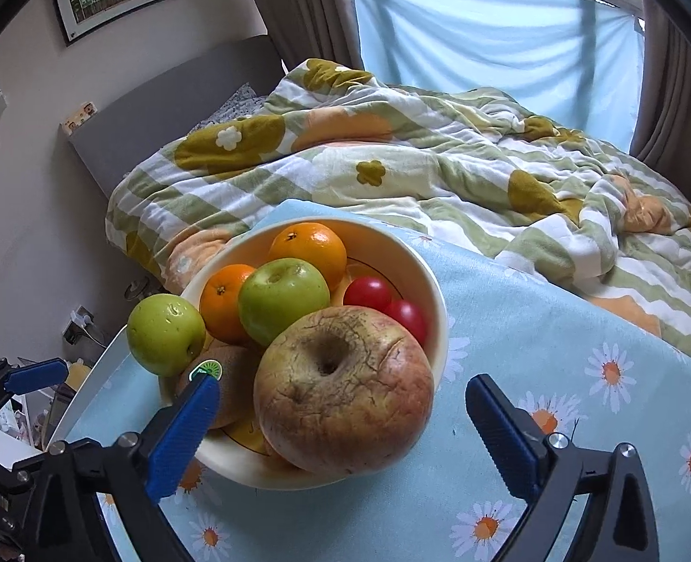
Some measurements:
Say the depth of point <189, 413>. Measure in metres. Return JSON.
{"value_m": 0.08}
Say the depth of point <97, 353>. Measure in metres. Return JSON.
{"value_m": 0.93}
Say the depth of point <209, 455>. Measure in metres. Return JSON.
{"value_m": 0.13}
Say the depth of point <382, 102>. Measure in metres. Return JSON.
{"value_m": 0.66}
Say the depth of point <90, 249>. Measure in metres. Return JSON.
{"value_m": 0.84}
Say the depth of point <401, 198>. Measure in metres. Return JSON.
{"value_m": 0.58}
